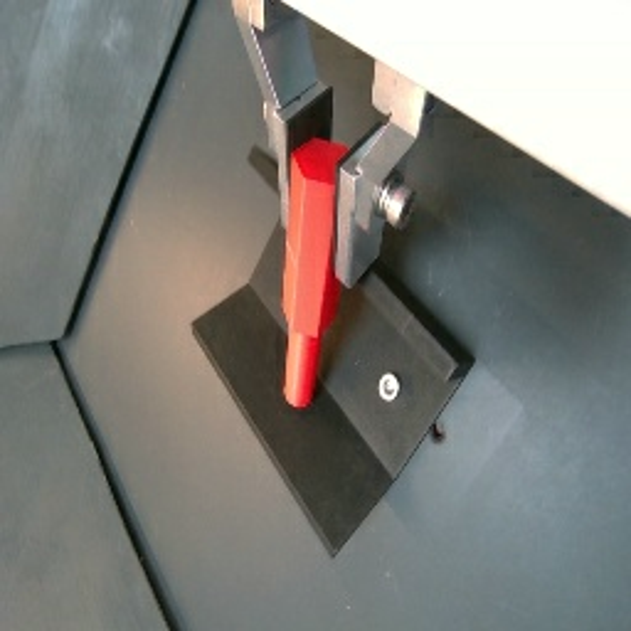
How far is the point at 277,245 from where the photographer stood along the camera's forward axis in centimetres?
22.6

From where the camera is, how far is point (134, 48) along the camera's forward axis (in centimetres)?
28.0

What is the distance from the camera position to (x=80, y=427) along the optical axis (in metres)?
0.322

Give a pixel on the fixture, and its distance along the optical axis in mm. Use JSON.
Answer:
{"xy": [373, 420], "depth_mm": 193}

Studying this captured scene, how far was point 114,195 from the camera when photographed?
1.056 feet

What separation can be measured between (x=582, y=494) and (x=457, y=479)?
1.90 inches

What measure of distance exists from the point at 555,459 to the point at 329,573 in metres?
0.121

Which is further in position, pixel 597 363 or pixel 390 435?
pixel 390 435

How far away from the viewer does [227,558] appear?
0.245 metres

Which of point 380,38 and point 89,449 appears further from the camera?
point 89,449

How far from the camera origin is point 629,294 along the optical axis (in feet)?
0.488

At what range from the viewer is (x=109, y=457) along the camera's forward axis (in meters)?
0.312

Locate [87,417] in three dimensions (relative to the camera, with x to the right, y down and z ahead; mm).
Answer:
(-191, 67, 330)

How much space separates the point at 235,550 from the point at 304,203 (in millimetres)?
185

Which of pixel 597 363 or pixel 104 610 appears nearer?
pixel 597 363

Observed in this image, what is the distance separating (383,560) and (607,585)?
9.2 cm

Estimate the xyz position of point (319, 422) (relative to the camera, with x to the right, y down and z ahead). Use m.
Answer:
(0.005, 0.041, 0.196)

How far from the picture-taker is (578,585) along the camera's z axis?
15.3 cm
